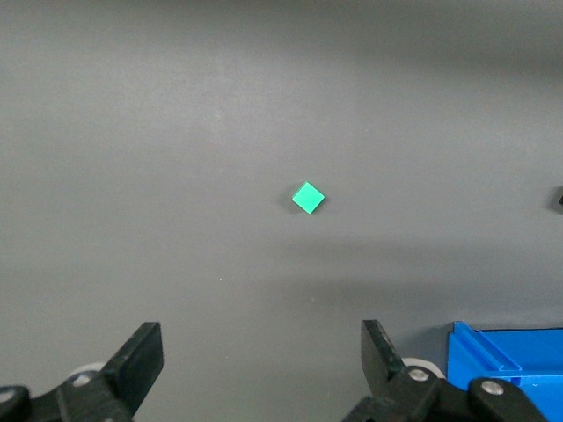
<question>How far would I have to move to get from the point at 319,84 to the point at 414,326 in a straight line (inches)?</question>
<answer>16.9 inches</answer>
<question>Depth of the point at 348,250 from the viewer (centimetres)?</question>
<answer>56.1 centimetres</answer>
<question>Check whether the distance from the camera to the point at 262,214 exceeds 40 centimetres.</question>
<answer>Yes</answer>
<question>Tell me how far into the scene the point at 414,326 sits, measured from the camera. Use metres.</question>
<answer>0.581 metres</answer>
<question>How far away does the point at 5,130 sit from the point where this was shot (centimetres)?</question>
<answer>52.6 centimetres</answer>
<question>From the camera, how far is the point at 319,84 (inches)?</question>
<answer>20.5 inches</answer>
